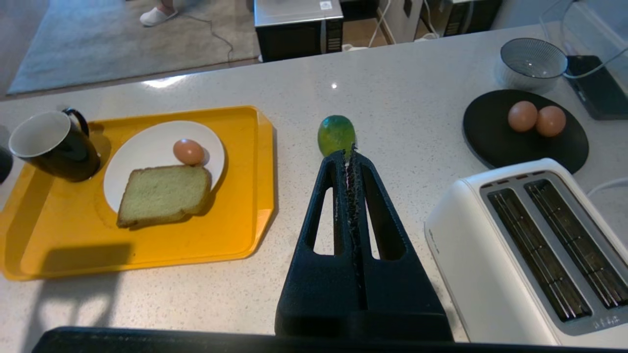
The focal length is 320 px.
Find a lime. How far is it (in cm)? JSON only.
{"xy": [336, 135], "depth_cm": 50.7}
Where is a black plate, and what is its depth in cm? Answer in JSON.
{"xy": [527, 141], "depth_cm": 53.8}
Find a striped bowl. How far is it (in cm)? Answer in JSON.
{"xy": [533, 61], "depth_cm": 60.3}
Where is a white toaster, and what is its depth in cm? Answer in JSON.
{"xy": [534, 245], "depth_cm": 30.7}
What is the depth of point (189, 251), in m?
0.474
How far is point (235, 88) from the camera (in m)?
0.653
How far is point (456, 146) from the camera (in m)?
0.554
